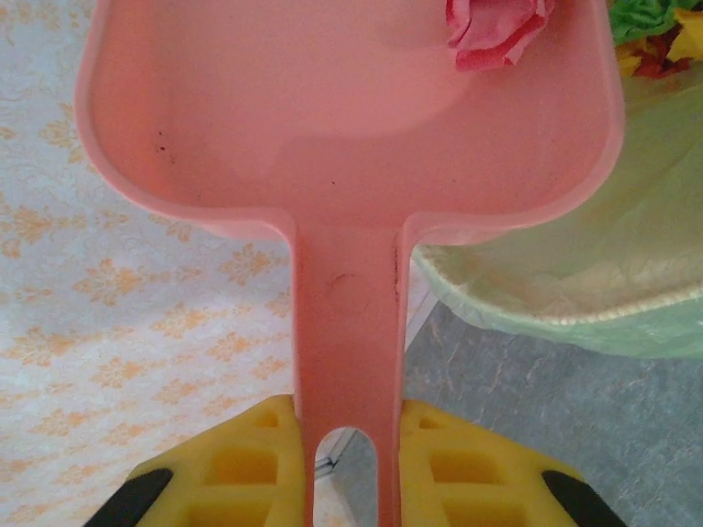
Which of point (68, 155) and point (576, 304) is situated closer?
point (576, 304)

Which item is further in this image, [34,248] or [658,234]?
[34,248]

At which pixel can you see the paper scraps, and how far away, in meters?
[497, 26], 0.123 meters

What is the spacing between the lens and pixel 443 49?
0.13 m

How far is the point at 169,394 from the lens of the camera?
534mm

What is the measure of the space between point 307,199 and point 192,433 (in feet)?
2.04

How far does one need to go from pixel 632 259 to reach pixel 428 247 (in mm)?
75

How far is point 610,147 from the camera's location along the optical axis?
0.313 ft

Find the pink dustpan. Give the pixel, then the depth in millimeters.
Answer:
(275, 121), 130 millimeters

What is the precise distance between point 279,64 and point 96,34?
0.05m

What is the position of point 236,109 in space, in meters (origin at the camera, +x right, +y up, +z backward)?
(-0.036, 0.046, -0.130)

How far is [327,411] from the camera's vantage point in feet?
0.29

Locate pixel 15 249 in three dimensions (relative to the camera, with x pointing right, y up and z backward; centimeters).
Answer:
(-24.8, 0.7, -31.0)

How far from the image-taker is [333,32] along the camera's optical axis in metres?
0.13

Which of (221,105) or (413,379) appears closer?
(221,105)

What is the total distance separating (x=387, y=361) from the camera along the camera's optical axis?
0.09 metres

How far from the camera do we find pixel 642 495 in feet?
1.34

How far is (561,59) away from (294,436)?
0.414ft

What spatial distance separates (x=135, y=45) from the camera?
122mm
